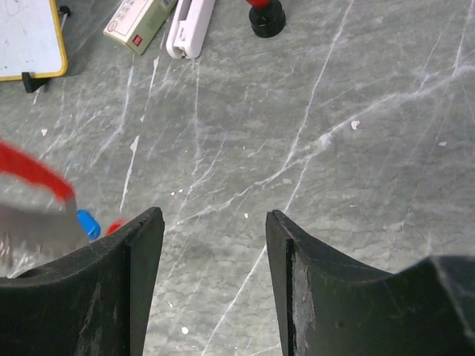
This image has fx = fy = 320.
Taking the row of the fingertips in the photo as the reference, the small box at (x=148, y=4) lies above it.
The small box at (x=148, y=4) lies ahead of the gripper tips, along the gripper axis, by 359 millimeters.
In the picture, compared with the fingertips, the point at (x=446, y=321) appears lower.
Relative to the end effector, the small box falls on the left.
